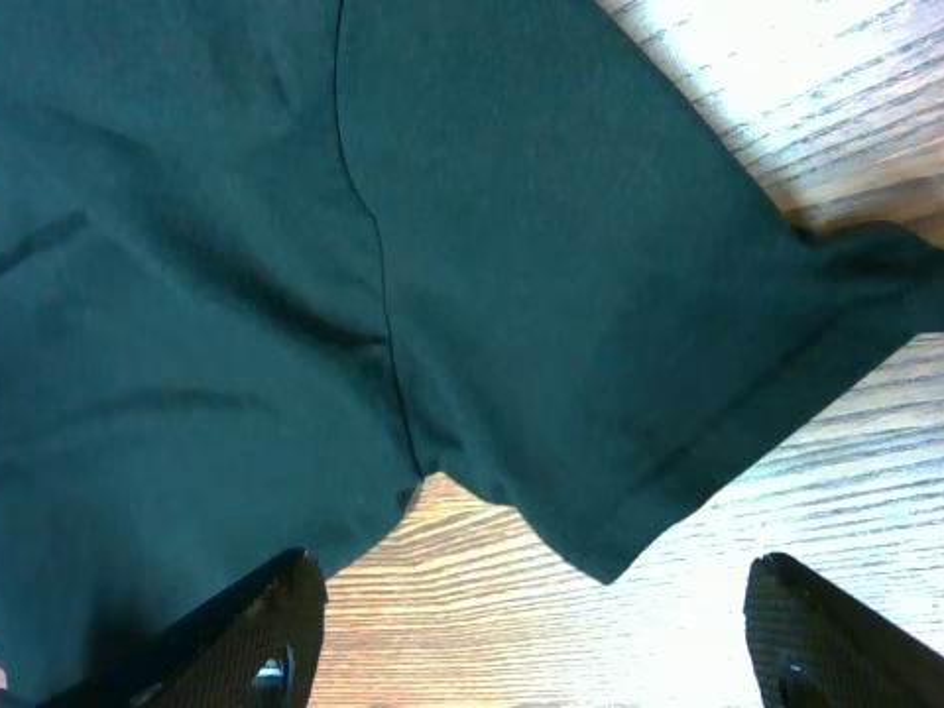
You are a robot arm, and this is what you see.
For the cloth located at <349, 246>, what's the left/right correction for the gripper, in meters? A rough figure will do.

0.06 m left

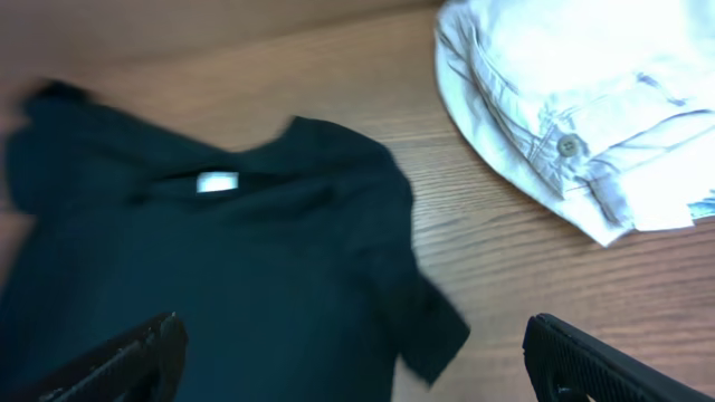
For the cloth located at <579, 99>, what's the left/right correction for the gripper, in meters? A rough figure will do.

0.17 m right

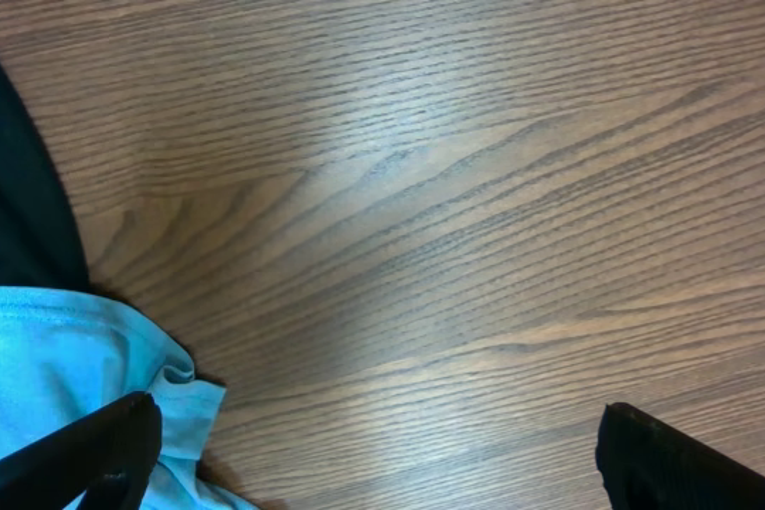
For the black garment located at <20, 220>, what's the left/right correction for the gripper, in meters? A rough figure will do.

0.17 m left

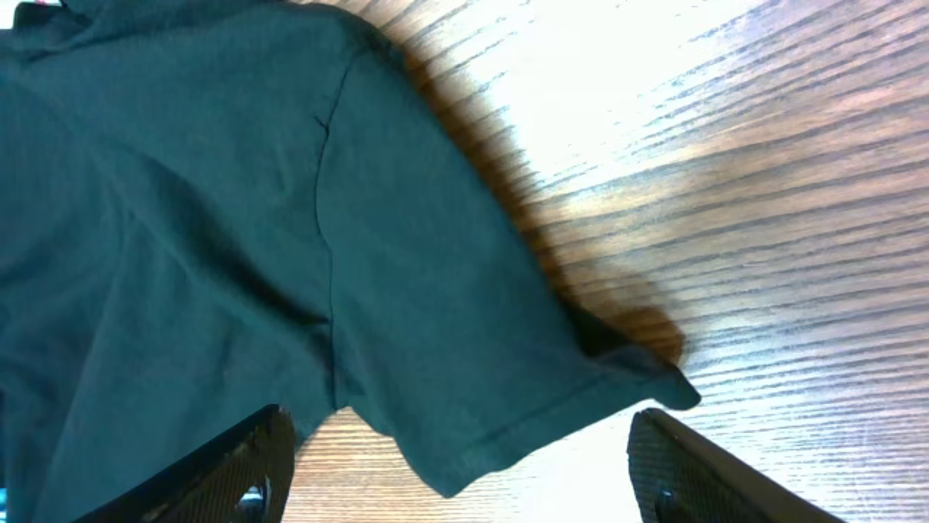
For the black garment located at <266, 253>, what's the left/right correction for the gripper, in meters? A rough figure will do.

0.10 m left

